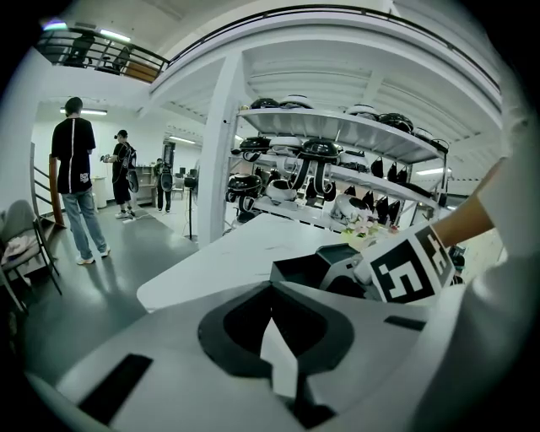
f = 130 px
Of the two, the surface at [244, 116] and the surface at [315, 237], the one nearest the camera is the surface at [315, 237].
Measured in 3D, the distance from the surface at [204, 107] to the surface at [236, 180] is 296.1 cm.
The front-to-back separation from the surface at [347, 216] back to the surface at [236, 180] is 24.5 cm.
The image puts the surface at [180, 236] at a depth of 169.3 cm.
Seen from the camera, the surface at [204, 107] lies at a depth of 240.5 cm.
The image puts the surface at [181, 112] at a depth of 236.9 cm.
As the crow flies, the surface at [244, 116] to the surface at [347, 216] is 131.6 cm.
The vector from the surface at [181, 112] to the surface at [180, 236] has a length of 321.7 cm.
